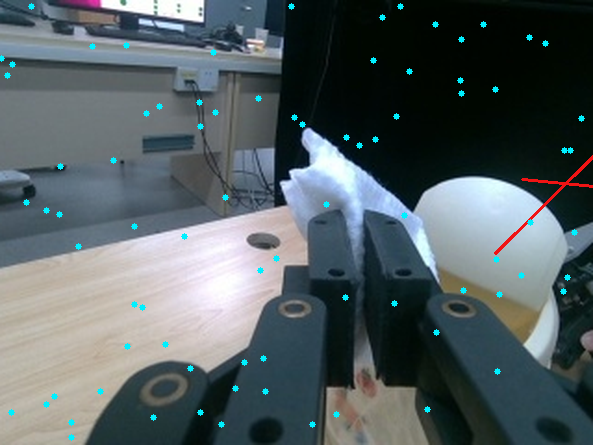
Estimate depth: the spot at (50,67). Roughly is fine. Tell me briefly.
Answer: 131 cm or so.
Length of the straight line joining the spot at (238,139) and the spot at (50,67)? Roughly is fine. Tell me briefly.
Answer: My estimate is 76 cm.
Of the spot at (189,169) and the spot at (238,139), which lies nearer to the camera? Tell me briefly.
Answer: The spot at (238,139), by the look of it.
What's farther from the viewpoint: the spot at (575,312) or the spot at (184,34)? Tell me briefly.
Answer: the spot at (184,34)
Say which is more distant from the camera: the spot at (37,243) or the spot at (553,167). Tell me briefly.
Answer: The spot at (37,243), by depth.
